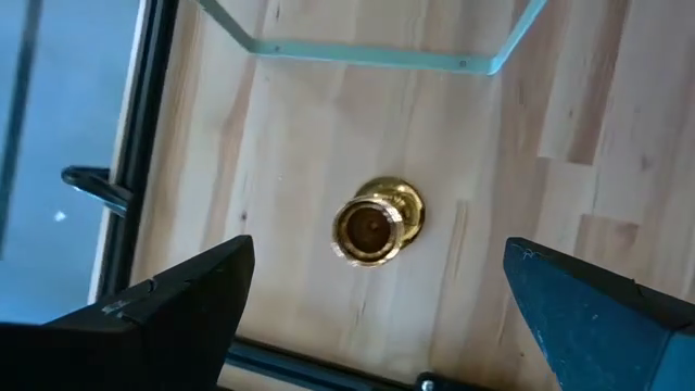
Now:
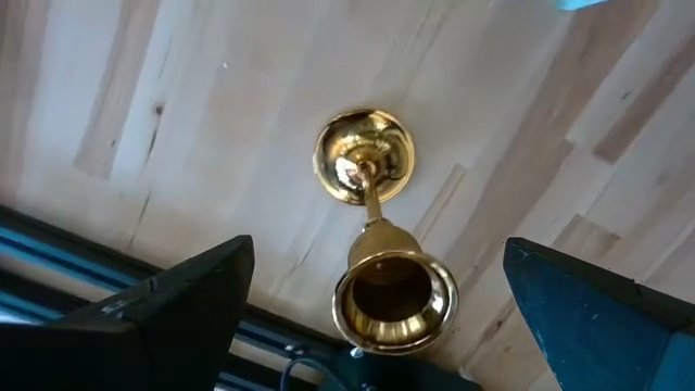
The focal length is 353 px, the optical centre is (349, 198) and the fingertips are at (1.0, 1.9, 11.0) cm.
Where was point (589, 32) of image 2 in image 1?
[518, 83]
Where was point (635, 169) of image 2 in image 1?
[616, 163]
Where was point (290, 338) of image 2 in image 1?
[362, 383]
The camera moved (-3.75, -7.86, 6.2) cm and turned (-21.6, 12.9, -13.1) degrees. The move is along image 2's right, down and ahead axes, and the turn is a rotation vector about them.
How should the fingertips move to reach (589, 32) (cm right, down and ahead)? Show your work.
Same point in image 1: (518, 83)
Lens distortion: small
Without the rotation = (518, 83) rotated by (21.6, -12.9, 13.1) degrees = (489, -31)
Parallax in x = 489 - 589 = -100 px
Pixels from centre = 489 - 349 = 140 px
Depth = (focal length · move right - pixels from centre · move ahead) / parallax = (353 · (-3.75) - 140 · 6.2) / (-100) = (-1323.75 - 868) / (-100) = -2191.75 / (-100) = 21.9 cm
Right of the camera ≈ 15.1 cm
Down from the camera ≈ -10.5 cm
From the fingertips = (right, down, depth) - fingertips = (15.1, -10.5, 21.9) - (1.0, 1.9, 11.0) = (14.1, -12.4, 10.9) cm
Would the fingertips close on that exact spot? no
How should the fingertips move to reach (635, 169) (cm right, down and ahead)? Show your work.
Same point in image 1: (616, 163)
Lens distortion: small
Without the rotation = (616, 163) rotated by (21.6, -12.9, 13.1) degrees = (538, 85)
Parallax in x = 538 - 635 = -97 px
Pixels from centre = 538 - 349 = 189 px
Depth = (focal length · move right - pixels from centre · move ahead) / parallax = (353 · (-3.75) - 189 · 6.2) / (-97) = (-1323.75 - 1171.8) / (-97) = -2495.55 / (-97) = 25.7 cm
Right of the camera ≈ 21.1 cm
Down from the camera ≈ -2.1 cm
From the fingertips = (right, down, depth) - fingertips = (21.1, -2.1, 25.7) - (1.0, 1.9, 11.0) = (20.1, -4.0, 14.7) cm
Would the fingertips close on that exact spot? no
